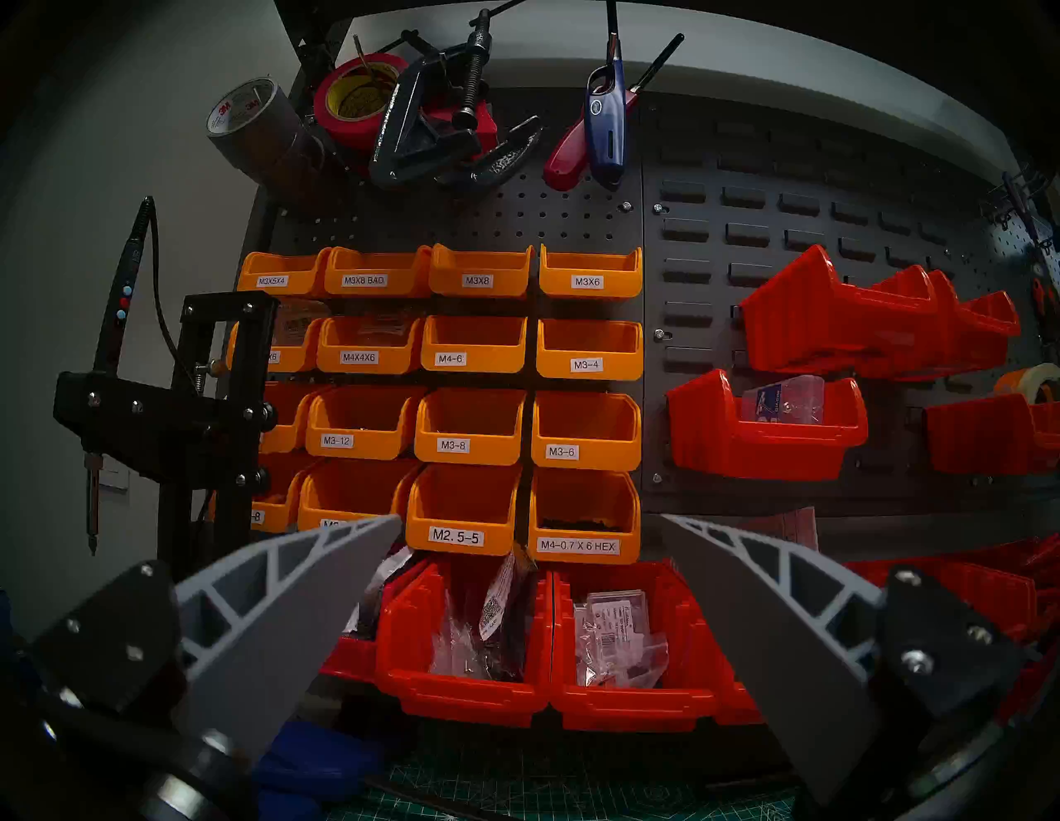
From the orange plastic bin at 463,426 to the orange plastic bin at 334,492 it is 139 millimetres.
